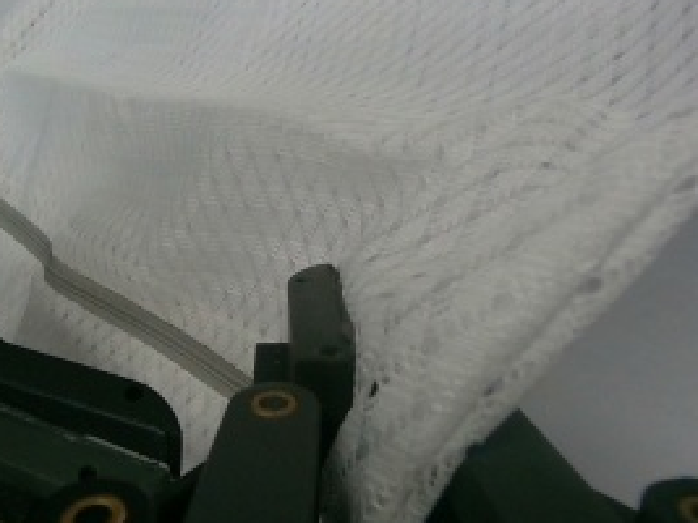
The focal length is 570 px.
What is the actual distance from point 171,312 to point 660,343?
122 mm

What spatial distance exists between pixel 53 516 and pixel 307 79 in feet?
0.51

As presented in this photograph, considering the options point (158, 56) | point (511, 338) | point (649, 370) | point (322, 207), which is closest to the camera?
point (511, 338)

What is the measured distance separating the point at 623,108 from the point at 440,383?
0.07 m

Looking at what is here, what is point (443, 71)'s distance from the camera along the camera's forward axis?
0.16 m

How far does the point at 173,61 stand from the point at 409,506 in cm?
19.7

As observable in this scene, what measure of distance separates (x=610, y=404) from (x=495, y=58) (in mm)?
86

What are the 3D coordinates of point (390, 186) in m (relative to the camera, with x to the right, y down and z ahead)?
(0.009, -0.018, 0.138)

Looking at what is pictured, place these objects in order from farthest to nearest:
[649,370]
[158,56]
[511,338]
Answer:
[158,56]
[649,370]
[511,338]

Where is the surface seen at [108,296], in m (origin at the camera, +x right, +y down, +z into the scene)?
(-0.077, 0.011, 0.175)

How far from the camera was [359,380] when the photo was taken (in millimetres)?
83

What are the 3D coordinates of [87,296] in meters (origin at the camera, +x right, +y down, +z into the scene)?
(-0.087, 0.012, 0.181)

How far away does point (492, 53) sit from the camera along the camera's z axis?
15.0 cm

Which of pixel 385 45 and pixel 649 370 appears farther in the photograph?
pixel 385 45

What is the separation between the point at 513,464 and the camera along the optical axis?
62mm

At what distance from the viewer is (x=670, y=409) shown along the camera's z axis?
4.45 inches

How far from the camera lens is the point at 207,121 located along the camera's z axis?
183 mm

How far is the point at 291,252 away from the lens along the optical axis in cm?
15.6

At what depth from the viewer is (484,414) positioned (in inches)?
2.76

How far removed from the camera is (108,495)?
5.1 centimetres

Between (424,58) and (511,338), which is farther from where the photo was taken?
(424,58)

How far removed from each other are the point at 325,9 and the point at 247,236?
0.08m

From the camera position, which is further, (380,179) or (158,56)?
(158,56)
